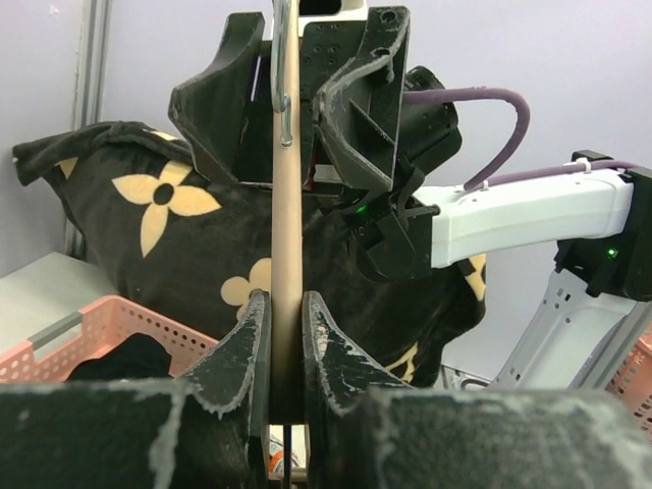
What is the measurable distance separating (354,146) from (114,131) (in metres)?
0.53

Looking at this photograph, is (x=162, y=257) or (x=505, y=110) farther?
(x=505, y=110)

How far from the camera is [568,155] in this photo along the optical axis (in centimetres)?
70.6

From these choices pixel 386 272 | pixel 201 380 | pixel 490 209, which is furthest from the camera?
pixel 490 209

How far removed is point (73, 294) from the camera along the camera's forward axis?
725mm

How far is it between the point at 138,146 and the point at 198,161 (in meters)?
0.47

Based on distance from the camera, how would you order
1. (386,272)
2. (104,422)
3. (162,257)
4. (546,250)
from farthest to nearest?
(546,250) > (162,257) > (386,272) > (104,422)

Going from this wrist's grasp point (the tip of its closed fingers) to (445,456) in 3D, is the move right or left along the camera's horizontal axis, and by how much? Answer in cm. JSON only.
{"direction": "right", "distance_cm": 2.1}

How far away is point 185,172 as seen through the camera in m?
0.62

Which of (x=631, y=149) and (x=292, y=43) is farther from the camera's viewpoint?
(x=631, y=149)

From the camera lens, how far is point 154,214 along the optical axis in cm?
61.2

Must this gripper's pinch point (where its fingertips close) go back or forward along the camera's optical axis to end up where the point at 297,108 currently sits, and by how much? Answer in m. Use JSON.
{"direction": "forward", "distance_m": 0.019}

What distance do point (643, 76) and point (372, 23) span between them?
0.61 meters

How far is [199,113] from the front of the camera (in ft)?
0.61

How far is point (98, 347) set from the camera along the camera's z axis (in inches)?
24.18

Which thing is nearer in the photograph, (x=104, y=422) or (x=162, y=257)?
(x=104, y=422)

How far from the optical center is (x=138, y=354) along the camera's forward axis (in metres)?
0.51

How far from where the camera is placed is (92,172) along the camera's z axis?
64.3 cm

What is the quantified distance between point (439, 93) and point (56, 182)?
655 millimetres

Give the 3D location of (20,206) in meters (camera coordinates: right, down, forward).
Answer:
(-0.514, -0.065, 0.703)

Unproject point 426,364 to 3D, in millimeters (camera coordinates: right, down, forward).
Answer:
(148, 178, 666)

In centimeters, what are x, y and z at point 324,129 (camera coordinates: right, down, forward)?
(-0.1, -4.4, 17.1)

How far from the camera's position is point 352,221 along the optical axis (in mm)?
335

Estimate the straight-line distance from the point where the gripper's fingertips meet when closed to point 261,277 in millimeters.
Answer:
454

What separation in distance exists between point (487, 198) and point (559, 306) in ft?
0.56

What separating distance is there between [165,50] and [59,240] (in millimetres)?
421

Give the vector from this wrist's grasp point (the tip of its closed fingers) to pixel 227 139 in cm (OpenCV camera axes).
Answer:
(-3.7, -7.2, 7.0)
